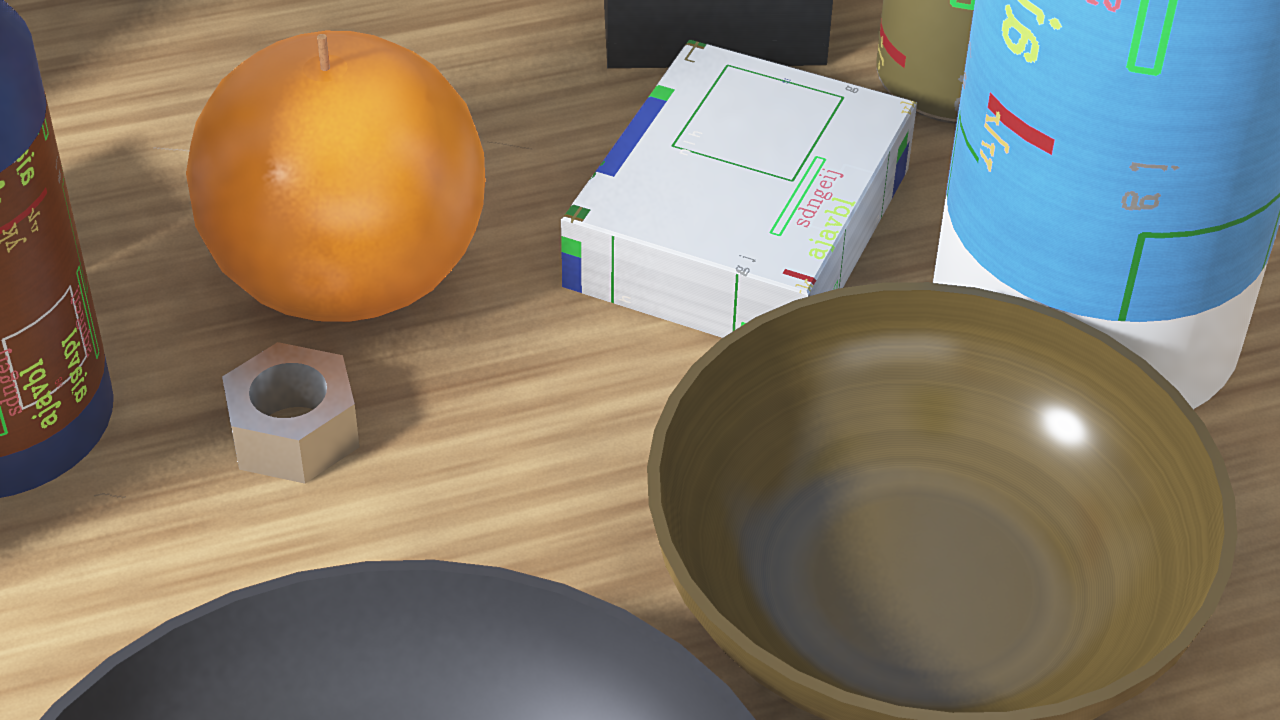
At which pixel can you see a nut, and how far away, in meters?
(284, 389), 0.577 meters

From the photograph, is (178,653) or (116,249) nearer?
(178,653)

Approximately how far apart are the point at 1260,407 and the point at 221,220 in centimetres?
28.5

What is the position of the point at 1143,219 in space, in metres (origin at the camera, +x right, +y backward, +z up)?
(0.124, -0.529, 0.035)

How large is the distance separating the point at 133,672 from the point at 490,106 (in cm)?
26.0

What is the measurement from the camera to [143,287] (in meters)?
0.615

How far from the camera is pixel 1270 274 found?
0.626 metres

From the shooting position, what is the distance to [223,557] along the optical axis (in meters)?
0.545

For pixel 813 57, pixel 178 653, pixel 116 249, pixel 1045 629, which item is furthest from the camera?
pixel 813 57

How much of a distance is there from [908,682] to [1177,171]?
5.47 inches

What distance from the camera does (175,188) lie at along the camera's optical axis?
0.646 meters

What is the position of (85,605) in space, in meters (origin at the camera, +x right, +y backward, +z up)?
(-0.138, -0.534, -0.061)

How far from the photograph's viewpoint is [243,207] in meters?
0.559

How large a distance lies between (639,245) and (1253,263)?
163 millimetres

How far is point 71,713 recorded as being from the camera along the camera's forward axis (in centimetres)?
46.3

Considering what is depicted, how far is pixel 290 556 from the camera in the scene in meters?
0.546

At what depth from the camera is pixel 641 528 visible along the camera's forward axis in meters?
0.554

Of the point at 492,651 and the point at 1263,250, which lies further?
the point at 1263,250
